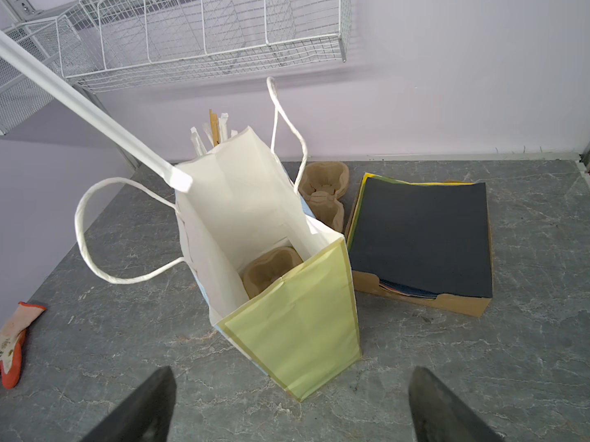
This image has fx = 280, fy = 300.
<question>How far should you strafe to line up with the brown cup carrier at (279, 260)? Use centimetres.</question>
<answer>left 1.5 cm</answer>
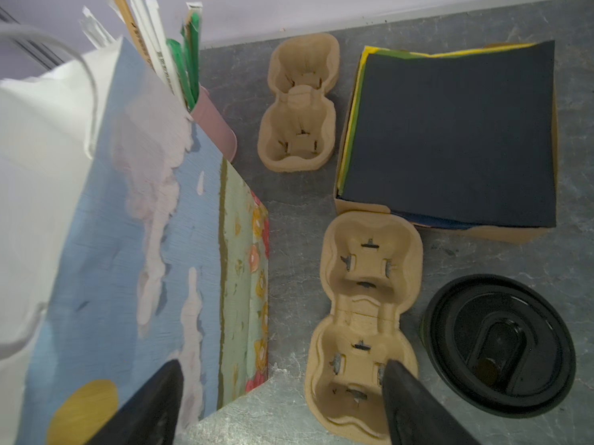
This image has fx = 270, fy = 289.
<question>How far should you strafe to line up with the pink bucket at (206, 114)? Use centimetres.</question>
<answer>left 9.6 cm</answer>
